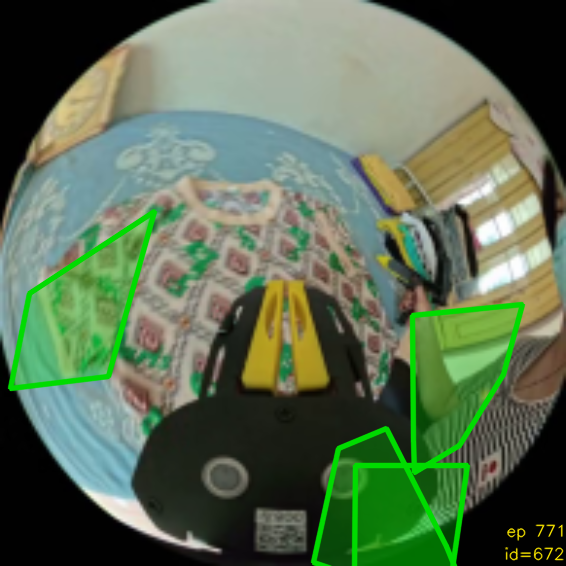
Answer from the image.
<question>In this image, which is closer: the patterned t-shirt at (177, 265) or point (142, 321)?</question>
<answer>point (142, 321)</answer>
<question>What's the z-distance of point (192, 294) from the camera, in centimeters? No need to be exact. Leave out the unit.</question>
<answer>22</answer>
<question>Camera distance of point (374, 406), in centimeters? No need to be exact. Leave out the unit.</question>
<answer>5</answer>
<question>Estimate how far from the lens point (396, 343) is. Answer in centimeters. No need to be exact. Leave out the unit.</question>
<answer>40</answer>
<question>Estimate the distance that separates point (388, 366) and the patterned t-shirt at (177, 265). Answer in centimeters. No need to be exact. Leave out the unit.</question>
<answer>51</answer>
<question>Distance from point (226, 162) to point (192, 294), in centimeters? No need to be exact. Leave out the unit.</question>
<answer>34</answer>
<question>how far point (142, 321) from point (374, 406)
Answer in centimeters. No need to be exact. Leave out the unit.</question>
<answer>26</answer>
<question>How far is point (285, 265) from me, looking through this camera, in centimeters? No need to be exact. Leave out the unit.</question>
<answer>31</answer>
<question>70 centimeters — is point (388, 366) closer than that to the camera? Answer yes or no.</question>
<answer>Yes.</answer>
